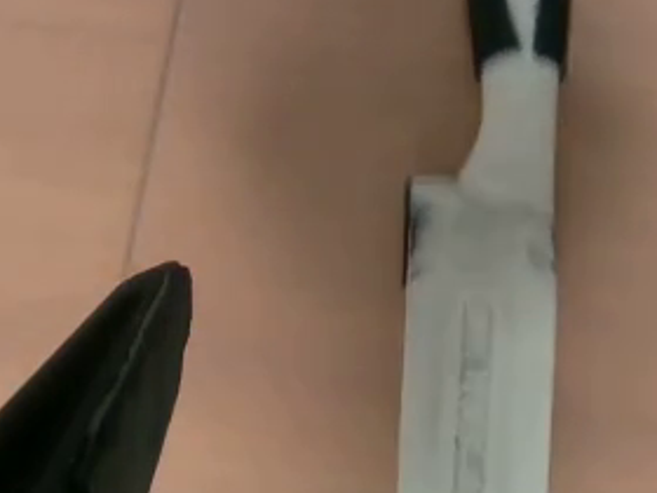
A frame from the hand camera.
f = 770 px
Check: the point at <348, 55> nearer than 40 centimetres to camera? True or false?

True

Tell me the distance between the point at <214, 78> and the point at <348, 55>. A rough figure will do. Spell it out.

Four centimetres

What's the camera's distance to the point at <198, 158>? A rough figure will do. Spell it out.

Twenty-six centimetres

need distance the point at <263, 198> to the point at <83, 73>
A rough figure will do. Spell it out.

Seven centimetres

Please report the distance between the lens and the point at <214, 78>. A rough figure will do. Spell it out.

Twenty-six centimetres

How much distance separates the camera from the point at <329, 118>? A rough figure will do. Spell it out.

Twenty-five centimetres

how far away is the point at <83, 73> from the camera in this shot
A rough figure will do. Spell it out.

Twenty-seven centimetres

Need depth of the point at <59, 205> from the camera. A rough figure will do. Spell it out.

Twenty-six centimetres

